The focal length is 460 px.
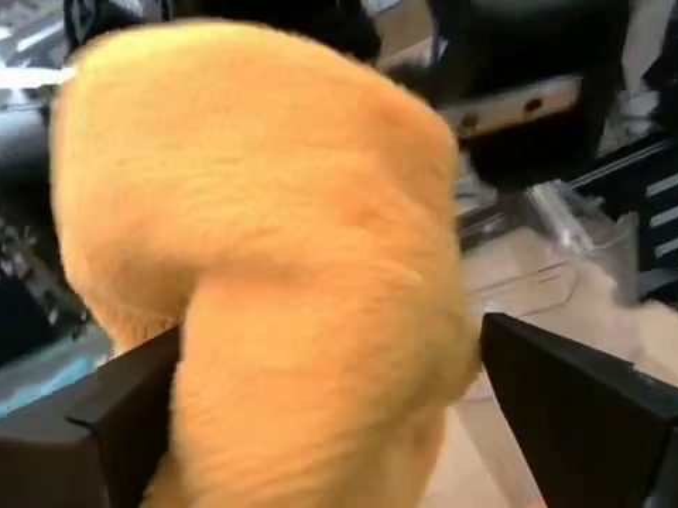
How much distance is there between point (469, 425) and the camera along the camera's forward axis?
348mm

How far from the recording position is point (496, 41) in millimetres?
127

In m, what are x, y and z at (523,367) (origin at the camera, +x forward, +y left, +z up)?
(0.095, -0.038, -0.023)

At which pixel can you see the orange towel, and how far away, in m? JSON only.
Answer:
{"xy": [270, 254], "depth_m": 0.077}

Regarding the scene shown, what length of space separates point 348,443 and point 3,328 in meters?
4.533

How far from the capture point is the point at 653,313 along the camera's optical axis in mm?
371

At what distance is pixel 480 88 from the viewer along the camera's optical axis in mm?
141

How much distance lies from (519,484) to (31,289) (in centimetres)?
431.5

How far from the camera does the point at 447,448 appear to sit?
13.33 inches

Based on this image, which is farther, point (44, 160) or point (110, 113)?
point (44, 160)

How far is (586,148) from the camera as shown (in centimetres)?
15.3

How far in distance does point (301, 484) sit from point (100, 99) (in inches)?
2.92

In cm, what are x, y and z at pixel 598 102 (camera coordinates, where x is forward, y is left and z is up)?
(14.1, -7.8, 4.6)

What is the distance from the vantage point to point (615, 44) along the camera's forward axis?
0.419 feet

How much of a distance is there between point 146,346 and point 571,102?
13.8 cm

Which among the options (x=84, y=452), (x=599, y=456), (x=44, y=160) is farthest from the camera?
(x=44, y=160)

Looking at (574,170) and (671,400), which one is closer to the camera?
(671,400)

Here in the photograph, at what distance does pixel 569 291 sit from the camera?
438 millimetres
